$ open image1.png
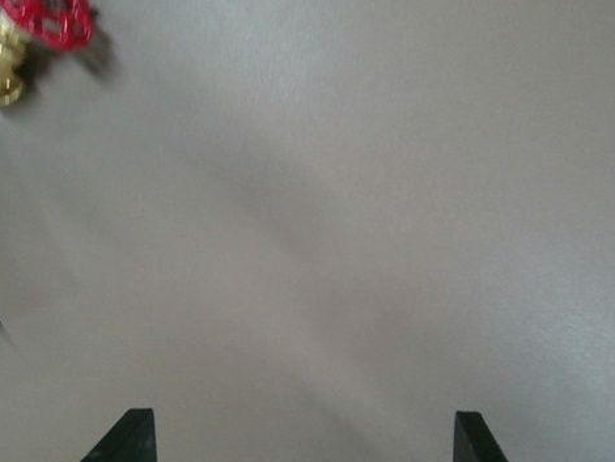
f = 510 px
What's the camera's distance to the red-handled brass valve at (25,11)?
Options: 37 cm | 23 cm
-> 23 cm
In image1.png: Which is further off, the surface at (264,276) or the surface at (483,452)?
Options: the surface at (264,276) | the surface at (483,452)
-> the surface at (264,276)
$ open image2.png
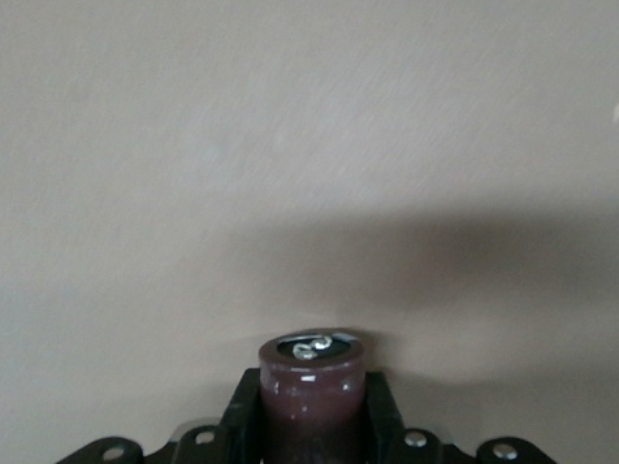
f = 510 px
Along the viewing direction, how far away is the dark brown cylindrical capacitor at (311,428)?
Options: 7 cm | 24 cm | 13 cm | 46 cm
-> 13 cm
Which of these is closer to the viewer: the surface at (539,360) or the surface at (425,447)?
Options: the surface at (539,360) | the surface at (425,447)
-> the surface at (425,447)
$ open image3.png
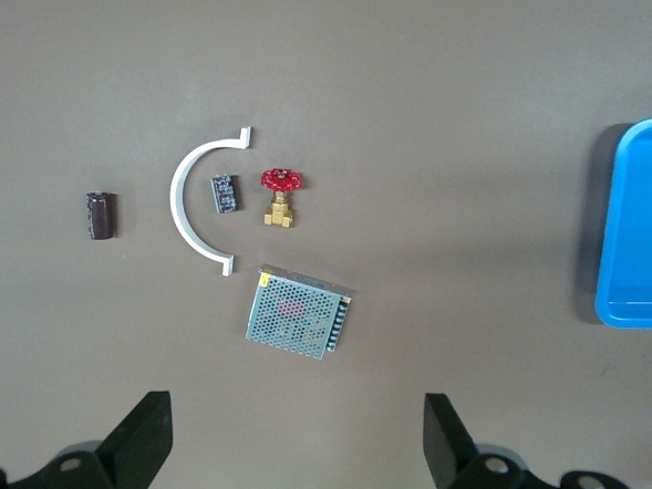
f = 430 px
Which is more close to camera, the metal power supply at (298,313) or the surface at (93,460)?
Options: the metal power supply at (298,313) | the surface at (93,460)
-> the surface at (93,460)
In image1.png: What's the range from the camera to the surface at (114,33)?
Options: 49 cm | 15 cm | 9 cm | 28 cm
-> 28 cm
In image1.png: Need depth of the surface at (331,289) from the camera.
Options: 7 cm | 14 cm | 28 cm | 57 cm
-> 28 cm
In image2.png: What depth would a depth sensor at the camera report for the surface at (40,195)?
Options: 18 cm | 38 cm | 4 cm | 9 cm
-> 18 cm
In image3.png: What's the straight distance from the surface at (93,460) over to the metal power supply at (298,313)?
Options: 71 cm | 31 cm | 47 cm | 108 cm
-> 47 cm
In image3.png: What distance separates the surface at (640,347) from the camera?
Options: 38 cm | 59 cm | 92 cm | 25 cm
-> 59 cm
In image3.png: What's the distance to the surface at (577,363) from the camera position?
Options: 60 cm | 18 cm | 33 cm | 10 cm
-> 60 cm
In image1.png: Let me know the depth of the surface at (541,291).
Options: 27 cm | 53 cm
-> 27 cm
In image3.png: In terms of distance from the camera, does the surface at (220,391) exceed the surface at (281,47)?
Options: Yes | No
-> Yes
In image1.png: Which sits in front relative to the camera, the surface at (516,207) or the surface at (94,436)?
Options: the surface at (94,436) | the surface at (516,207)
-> the surface at (516,207)
